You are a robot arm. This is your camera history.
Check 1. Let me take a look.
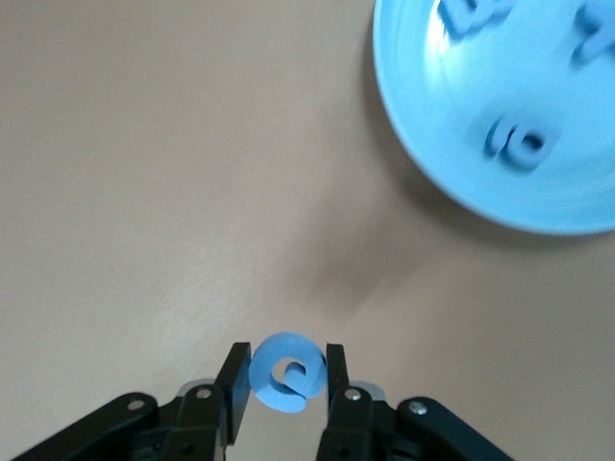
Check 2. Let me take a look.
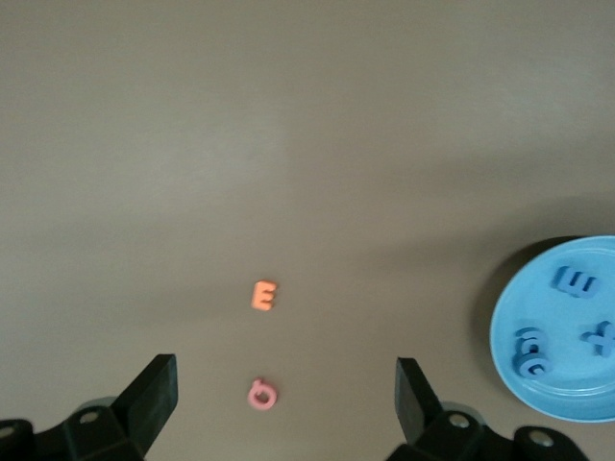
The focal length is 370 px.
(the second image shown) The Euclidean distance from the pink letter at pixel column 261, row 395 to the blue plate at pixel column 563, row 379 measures 33.6 centimetres.
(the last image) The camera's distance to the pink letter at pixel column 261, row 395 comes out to 44.3 centimetres.
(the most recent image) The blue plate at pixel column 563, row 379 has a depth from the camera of 39.9 centimetres.
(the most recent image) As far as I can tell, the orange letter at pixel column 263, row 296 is 41.3 centimetres from the camera.
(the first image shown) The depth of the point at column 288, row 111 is 21.5 centimetres.
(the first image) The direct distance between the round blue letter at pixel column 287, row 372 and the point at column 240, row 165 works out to 12.3 centimetres.
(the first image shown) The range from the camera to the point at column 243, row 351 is 15.1 centimetres.
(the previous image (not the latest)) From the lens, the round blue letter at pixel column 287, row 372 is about 15.0 centimetres away.
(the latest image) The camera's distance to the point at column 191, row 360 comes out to 44.6 centimetres.
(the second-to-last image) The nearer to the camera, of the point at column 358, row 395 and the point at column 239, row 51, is the point at column 358, row 395.
